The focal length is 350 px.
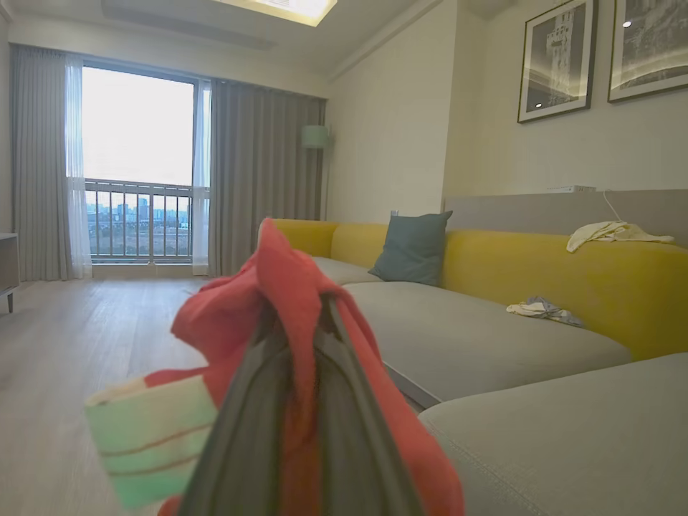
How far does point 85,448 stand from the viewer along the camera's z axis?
922mm

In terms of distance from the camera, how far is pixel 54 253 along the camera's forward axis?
2729mm

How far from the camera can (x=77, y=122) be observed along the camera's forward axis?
110.01 inches

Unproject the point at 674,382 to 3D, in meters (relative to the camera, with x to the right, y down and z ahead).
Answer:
(0.735, 0.277, 0.825)

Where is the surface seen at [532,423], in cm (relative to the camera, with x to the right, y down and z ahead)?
(30.9, 27.3, 61.0)

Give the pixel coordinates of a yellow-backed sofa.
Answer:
(570,279)

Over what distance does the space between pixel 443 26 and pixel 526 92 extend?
804 millimetres

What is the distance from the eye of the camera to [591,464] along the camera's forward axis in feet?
1.660

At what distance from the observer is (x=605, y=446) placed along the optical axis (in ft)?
1.798

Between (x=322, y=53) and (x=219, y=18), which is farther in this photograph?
(x=322, y=53)

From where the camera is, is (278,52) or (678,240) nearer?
(678,240)

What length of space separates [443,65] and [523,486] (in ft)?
8.630

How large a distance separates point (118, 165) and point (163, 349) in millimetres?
2305

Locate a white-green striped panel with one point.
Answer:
[150,437]

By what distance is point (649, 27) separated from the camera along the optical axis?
164.1 centimetres

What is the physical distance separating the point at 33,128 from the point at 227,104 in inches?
66.97

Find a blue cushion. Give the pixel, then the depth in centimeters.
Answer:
(412,247), 205.1 centimeters

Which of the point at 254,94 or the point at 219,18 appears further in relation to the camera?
the point at 254,94

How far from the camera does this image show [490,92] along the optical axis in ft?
8.053

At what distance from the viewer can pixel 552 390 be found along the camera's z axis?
74.4 centimetres
